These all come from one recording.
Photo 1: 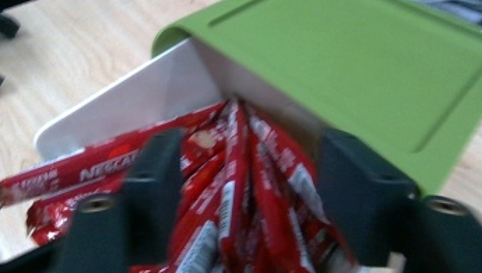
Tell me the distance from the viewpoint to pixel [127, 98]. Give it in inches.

6.2 inches

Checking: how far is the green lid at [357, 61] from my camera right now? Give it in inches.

6.1 inches

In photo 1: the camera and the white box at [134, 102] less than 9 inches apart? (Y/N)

Y

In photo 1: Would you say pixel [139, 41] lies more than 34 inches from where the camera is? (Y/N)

N

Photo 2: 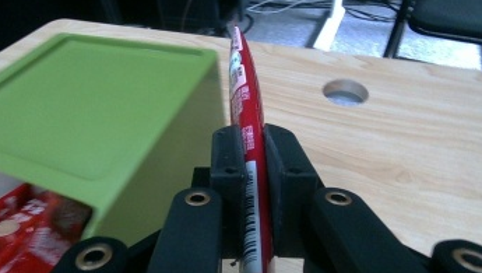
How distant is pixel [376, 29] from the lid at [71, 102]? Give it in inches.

71.3 inches

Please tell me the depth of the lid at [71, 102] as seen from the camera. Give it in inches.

6.6 inches

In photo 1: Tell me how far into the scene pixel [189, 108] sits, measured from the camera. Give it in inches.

8.1 inches

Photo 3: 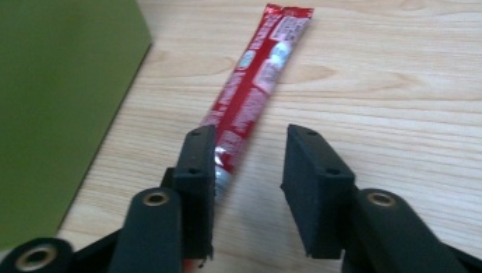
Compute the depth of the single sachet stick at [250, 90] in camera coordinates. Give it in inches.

5.4 inches

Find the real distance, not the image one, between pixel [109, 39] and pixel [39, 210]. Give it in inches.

3.2 inches

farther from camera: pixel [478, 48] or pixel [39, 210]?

Pixel [478, 48]

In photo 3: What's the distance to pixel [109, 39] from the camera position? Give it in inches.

5.4 inches

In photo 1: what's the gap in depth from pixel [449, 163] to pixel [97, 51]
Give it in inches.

8.8 inches

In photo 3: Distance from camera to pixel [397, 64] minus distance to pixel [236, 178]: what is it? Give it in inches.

1.0 inches

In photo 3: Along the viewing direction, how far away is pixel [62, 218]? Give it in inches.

4.8 inches

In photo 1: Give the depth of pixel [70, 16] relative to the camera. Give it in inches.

14.8 inches

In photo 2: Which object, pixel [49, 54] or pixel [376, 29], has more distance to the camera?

Pixel [376, 29]

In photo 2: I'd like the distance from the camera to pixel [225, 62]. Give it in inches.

16.6 inches

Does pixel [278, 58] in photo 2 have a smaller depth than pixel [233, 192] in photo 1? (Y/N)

N

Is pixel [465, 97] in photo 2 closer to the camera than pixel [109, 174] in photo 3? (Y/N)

N

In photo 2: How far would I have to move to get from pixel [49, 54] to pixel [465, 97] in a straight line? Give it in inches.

15.8 inches

